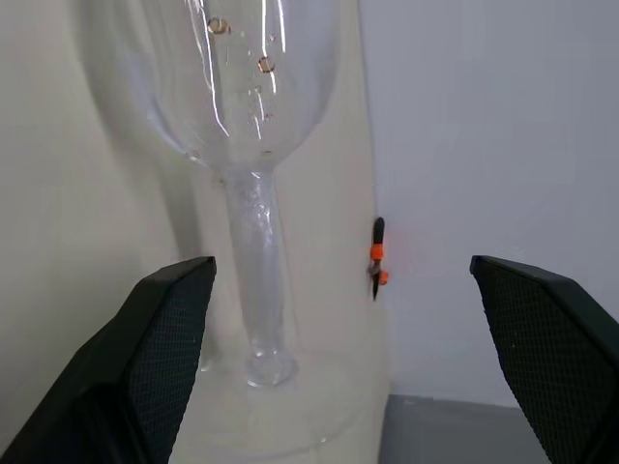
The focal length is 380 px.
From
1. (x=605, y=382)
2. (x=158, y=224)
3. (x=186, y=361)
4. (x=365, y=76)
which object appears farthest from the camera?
(x=365, y=76)

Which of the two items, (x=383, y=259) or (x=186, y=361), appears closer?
(x=186, y=361)

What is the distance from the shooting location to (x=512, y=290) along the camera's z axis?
0.272 feet

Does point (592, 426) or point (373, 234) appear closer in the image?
point (592, 426)

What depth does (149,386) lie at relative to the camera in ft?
0.205

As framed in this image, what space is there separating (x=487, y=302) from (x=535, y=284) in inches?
0.76

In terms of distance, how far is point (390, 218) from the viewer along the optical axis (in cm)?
65.2

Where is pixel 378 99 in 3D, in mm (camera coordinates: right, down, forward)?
(115, -201, 582)

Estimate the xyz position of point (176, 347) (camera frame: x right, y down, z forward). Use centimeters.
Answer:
(-2.4, 2.3, 7.3)

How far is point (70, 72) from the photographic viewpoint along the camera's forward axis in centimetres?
9.8

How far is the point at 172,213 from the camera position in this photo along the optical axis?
12.7cm

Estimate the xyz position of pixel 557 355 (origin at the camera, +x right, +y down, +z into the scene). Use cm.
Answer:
(4.5, 2.2, 6.7)

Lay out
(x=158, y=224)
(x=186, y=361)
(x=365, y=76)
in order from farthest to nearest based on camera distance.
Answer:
(x=365, y=76) > (x=158, y=224) > (x=186, y=361)

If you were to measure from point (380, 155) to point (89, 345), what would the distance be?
23.37 inches

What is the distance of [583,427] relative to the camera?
6.2 cm

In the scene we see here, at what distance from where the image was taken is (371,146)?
61.5 centimetres

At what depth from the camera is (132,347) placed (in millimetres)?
60

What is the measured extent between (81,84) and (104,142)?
16mm

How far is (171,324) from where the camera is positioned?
71 mm

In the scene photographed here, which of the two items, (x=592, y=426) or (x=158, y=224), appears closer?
(x=592, y=426)
